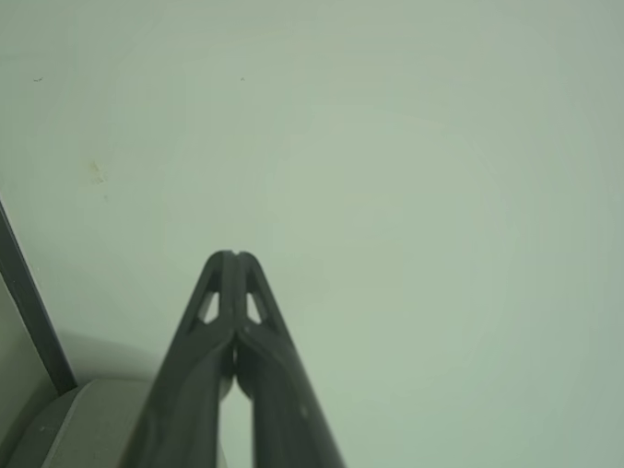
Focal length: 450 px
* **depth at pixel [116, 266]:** 0.649m
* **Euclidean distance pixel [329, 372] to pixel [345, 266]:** 0.220m
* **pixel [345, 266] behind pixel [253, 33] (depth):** 0.166m
